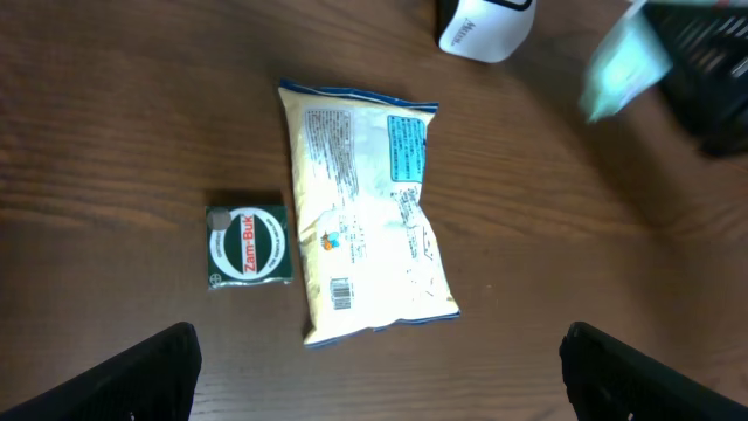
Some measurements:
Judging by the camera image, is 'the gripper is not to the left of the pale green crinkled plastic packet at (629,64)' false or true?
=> false
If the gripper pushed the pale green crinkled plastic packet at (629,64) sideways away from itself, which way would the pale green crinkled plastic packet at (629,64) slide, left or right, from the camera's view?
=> right
